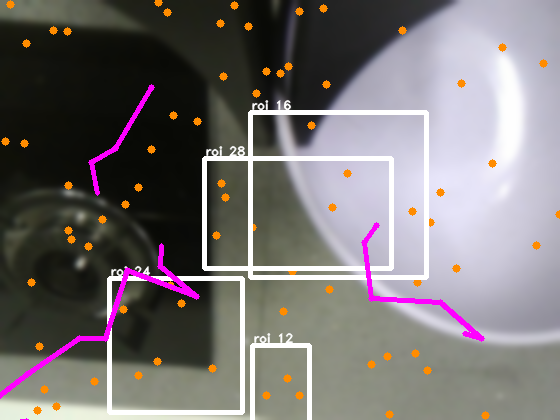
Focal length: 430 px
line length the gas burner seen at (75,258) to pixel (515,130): 42.1 cm
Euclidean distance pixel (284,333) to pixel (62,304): 25.4 cm
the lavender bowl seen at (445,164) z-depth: 15.4 cm
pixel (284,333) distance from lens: 53.8 cm
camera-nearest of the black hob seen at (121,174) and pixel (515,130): pixel (515,130)
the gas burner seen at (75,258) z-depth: 44.9 cm
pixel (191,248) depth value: 46.7 cm
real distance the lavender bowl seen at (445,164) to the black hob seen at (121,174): 33.9 cm
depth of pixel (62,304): 47.4 cm
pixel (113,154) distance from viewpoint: 40.6 cm
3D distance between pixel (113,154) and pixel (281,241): 18.5 cm
